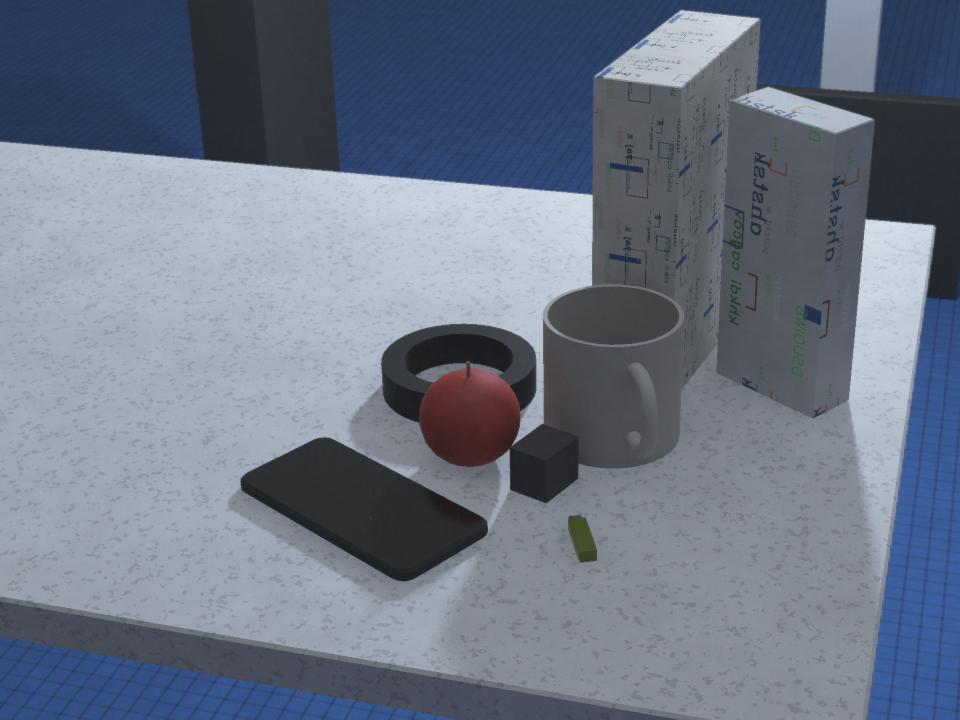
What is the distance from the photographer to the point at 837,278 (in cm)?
106.5

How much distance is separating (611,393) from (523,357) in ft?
0.413

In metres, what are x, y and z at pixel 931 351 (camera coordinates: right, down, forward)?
(0.829, -0.016, 3.017)

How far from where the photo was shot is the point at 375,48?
474.4 cm

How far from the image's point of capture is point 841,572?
0.949 metres

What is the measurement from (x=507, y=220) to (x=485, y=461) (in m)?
0.418

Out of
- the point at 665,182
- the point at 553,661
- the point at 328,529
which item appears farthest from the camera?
the point at 665,182

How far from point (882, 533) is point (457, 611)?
0.862 ft

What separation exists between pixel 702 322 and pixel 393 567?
1.075 ft

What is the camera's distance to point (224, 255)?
136.7cm

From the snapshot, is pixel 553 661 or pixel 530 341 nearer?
pixel 553 661

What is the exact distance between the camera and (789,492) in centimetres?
102.6

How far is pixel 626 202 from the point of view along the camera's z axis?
42.26 inches

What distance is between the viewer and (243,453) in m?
1.084

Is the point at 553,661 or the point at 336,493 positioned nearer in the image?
the point at 553,661

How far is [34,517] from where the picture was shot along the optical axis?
1022 mm

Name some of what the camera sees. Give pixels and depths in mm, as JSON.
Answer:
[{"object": "box", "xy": [792, 247], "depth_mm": 1069}]

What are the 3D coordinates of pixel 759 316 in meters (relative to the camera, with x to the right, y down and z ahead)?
(0.189, -0.029, 1.113)
